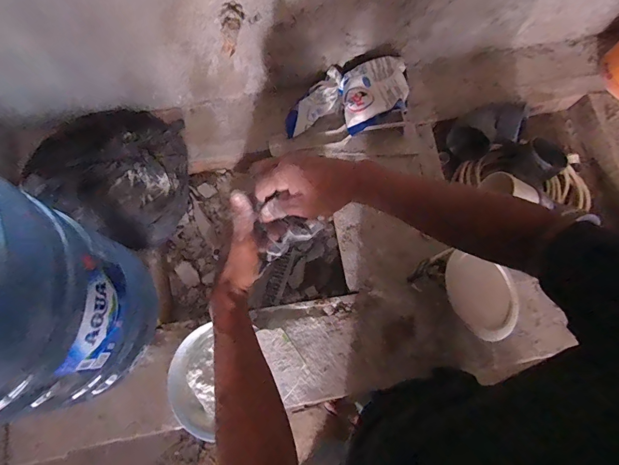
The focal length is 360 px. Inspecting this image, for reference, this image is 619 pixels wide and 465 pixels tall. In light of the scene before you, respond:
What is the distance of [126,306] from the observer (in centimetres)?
49.0

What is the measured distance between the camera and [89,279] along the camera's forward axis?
0.422 meters

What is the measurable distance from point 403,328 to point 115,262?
0.462m

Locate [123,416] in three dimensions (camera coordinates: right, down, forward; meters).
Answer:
(-0.299, 0.295, 0.577)

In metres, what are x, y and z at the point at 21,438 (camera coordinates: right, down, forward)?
(-0.452, 0.322, 0.562)

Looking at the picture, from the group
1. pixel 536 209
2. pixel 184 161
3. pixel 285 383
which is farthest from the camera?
pixel 184 161

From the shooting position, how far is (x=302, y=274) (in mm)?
686

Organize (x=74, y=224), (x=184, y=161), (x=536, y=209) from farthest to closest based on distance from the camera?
(x=184, y=161) → (x=74, y=224) → (x=536, y=209)

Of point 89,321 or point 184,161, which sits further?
point 184,161

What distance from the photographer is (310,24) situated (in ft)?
1.962

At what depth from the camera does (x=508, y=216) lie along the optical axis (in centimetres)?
40.7

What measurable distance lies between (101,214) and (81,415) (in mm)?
323

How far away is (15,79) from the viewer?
590mm

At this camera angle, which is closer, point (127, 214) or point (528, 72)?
point (127, 214)

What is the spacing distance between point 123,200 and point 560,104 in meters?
0.882

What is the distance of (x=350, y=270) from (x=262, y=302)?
0.564 ft

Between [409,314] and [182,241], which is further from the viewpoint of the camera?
[182,241]

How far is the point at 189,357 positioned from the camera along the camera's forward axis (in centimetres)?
58.7

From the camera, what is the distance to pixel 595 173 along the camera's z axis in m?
0.727

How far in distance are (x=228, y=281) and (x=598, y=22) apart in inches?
34.50

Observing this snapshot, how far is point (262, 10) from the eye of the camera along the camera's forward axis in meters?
0.558

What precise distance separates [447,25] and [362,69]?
171 millimetres

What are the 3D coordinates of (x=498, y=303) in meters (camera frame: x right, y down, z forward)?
(0.310, 0.117, 0.590)
